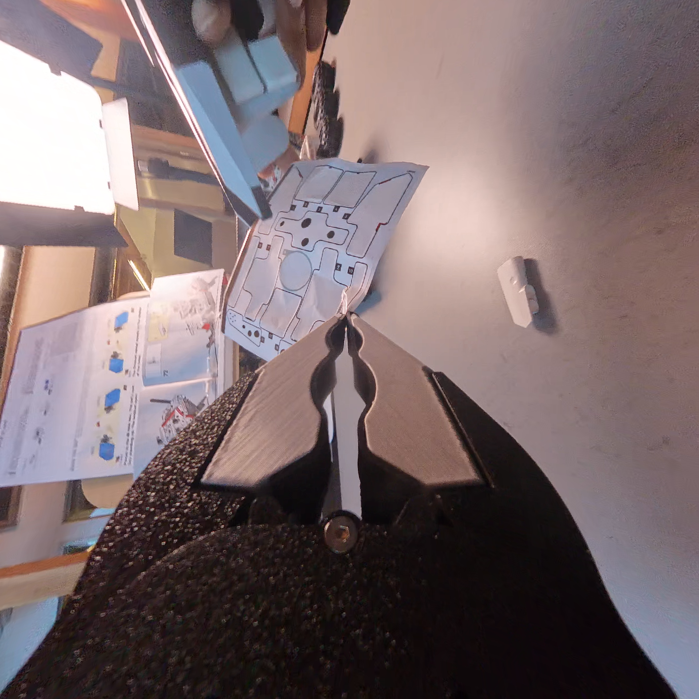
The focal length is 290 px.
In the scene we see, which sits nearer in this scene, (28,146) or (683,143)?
(683,143)

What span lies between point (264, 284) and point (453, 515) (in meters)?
0.161

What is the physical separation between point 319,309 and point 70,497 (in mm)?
4371

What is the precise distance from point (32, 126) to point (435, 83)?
0.626m

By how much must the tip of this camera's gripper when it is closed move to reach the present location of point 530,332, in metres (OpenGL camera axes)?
(0.095, -0.006, -0.001)

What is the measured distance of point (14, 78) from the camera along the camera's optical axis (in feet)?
1.410

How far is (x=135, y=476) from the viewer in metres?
0.419

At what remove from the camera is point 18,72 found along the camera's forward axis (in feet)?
1.418

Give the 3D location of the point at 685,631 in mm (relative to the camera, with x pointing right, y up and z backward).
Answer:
(115, -96, -100)

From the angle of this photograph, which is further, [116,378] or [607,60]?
[116,378]

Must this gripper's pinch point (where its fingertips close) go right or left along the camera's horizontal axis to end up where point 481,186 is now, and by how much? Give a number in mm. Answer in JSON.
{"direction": "right", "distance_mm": 83}

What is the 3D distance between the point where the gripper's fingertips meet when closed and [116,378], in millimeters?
495

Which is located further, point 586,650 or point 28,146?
point 28,146

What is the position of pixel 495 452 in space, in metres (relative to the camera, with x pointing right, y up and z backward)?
(0.036, -0.025, -0.072)

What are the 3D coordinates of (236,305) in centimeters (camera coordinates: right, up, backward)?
(-7.4, 2.9, -19.1)

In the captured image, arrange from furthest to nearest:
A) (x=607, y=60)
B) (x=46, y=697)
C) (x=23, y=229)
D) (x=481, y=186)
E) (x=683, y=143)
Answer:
(x=23, y=229), (x=481, y=186), (x=607, y=60), (x=683, y=143), (x=46, y=697)

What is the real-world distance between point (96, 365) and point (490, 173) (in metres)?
0.603

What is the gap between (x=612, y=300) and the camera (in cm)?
12.0

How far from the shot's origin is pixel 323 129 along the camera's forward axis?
43.4 centimetres

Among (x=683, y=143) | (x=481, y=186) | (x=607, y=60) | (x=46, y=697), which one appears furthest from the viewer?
(x=481, y=186)

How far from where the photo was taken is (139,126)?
3812 mm

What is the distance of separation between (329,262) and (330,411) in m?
0.337

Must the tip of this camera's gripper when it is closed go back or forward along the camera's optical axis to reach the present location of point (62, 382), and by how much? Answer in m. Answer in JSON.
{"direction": "forward", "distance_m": 0.341}

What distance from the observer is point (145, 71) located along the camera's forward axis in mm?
2179

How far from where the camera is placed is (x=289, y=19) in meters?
0.148

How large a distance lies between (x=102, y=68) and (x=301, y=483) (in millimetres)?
3522

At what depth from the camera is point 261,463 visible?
0.224ft
